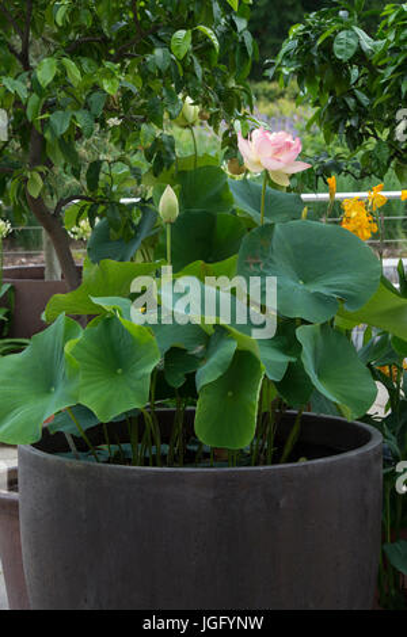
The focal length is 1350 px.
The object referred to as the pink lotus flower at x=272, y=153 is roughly 0.17m long.
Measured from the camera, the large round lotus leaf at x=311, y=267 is 2.95m away.
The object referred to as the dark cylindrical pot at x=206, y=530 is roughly 0.72m long.
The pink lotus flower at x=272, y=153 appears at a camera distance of 2.99m.
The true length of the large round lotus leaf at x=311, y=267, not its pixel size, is 0.31m.
